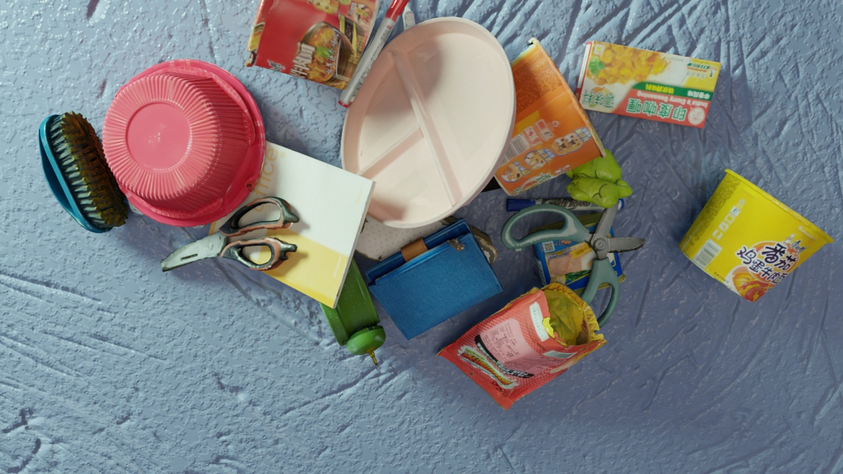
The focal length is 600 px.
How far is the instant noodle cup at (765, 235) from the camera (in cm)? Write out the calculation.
Endpoints: (725, 171), (832, 241)
Physical size ≈ 15.3 cm
Size in pixels = √((832 - 725)² + (241 - 171)²) = 128 px
Distance = focal length × physical size / size in pixels = 600 × 15.3 / 128 = 71.7 cm
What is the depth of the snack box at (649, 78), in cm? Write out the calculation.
Endpoints: (580, 72), (712, 95)
Physical size ≈ 15.8 cm
Size in pixels = √((712 - 580)² + (95 - 72)²) = 134 px
Distance = focal length × physical size / size in pixels = 600 × 15.8 / 134 = 70.7 cm
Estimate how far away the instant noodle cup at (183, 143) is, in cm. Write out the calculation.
Endpoints: (183, 59), (183, 226)
Physical size ≈ 18.6 cm
Size in pixels = 226 - 59 = 167 px
Distance = focal length × physical size / size in pixels = 600 × 18.6 / 167 = 66.8 cm
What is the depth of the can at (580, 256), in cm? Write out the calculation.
Endpoints: (539, 278), (618, 253)
Physical size ≈ 10.3 cm
Size in pixels = √((618 - 539)² + (278 - 253)²) = 83 px
Distance = focal length × physical size / size in pixels = 600 × 10.3 / 83 = 74.5 cm
